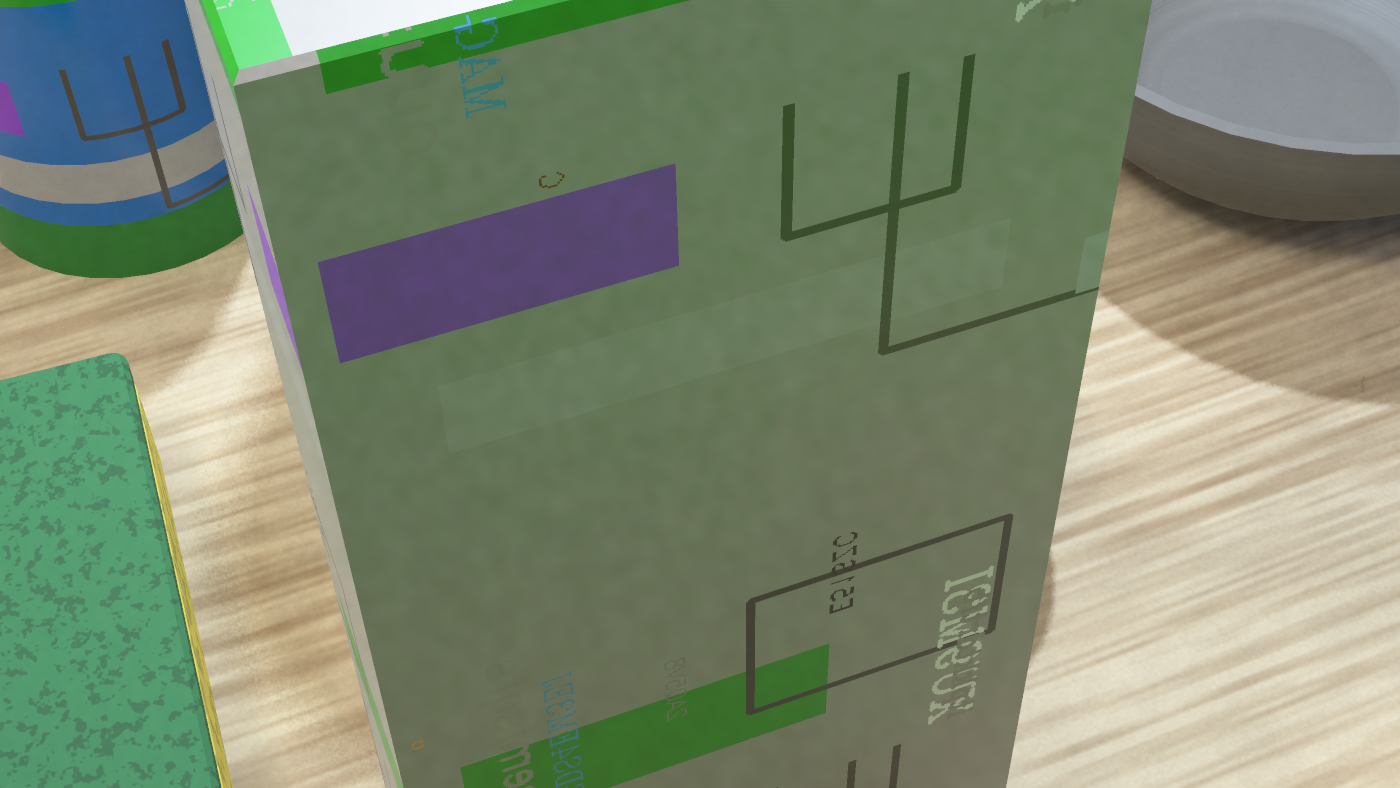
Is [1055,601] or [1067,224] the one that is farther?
[1055,601]

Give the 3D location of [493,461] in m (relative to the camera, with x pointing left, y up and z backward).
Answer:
(0.021, -0.007, -0.214)

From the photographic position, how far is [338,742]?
355 millimetres

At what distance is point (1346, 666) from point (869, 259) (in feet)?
0.61

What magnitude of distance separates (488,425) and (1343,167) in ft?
0.74

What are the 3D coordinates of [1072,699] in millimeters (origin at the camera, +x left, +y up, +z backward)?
(-63, -52, -358)

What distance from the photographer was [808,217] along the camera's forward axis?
0.20 m

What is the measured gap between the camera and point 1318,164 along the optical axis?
1.253 ft

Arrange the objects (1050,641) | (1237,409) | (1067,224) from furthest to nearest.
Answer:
(1237,409), (1050,641), (1067,224)

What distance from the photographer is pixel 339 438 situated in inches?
8.00

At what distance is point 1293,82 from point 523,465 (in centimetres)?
28.9

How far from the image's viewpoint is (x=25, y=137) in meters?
0.40

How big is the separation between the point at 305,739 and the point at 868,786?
10.8cm

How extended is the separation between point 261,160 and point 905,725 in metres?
0.14

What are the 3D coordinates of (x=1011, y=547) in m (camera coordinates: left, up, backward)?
(-0.039, -0.019, -0.264)

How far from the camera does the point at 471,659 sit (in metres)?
0.24

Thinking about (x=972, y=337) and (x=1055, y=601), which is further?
(x=1055, y=601)

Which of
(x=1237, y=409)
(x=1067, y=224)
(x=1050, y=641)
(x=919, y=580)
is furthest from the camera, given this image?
(x=1237, y=409)

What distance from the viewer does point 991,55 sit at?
198 mm

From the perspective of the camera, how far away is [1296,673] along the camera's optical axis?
361 mm

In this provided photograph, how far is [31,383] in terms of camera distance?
0.37 meters

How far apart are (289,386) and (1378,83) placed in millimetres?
300

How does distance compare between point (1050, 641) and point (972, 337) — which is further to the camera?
point (1050, 641)
